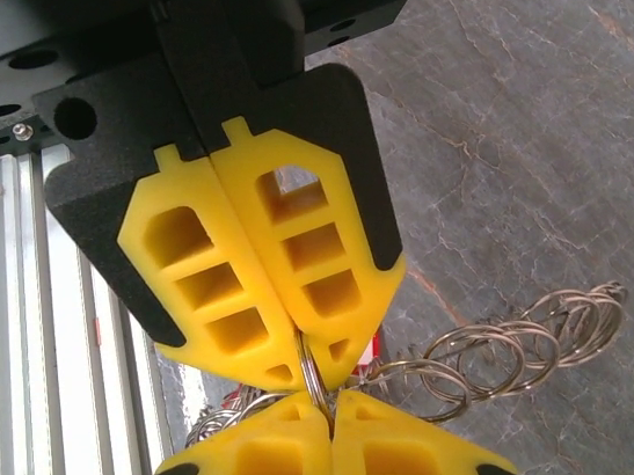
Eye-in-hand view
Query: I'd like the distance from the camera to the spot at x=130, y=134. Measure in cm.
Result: ~7.3cm
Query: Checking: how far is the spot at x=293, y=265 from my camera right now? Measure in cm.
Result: ~8.7cm
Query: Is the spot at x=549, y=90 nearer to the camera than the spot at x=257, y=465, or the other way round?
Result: the spot at x=257, y=465
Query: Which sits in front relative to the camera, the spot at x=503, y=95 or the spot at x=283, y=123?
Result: the spot at x=283, y=123
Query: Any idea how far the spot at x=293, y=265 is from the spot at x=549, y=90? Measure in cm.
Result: ~32.3cm
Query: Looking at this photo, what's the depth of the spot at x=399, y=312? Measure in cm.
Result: ~28.4cm
